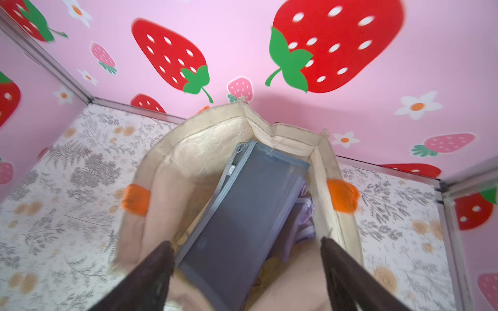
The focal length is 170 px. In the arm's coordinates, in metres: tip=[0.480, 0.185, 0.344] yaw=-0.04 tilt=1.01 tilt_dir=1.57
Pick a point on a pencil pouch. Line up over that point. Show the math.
Pencil pouch: at (242, 216)
Where the gripper would land: (255, 261)
Gap right in the picture ~ -0.021 m
Gap up in the picture ~ 0.062 m
Picture right, in the arm's axes = (cos(yaw), sin(yaw)) = (cos(-0.04), sin(-0.04)) = (0.999, -0.040)
Picture up, in the arm's axes = (-sin(yaw), cos(yaw)) = (0.040, 0.999)
Move = gap right * picture right + gap up * picture up = -0.021 * (0.999, -0.040) + 0.062 * (0.040, 0.999) = (-0.018, 0.063) m
Target = tip + move = (0.480, 0.185) + (-0.018, 0.063) = (0.462, 0.248) m
Distance to move = sqrt((-0.018)**2 + 0.063**2) = 0.066 m
Lined up before the move (within 0.02 m)? 0.066 >= 0.02, so no
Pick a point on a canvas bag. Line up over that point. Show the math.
Canvas bag: at (207, 135)
Where the gripper would land: (255, 261)
Gap right in the picture ~ -0.080 m
Gap up in the picture ~ 0.182 m
Picture right, in the arm's axes = (cos(yaw), sin(yaw)) = (cos(-0.04), sin(-0.04)) = (0.999, -0.040)
Picture up, in the arm's axes = (-sin(yaw), cos(yaw)) = (0.040, 0.999)
Move = gap right * picture right + gap up * picture up = -0.080 * (0.999, -0.040) + 0.182 * (0.040, 0.999) = (-0.073, 0.185) m
Target = tip + move = (0.480, 0.185) + (-0.073, 0.185) = (0.407, 0.370) m
Distance to move = sqrt((-0.073)**2 + 0.185**2) = 0.199 m
Lined up before the move (within 0.02 m)? 0.199 >= 0.02, so no
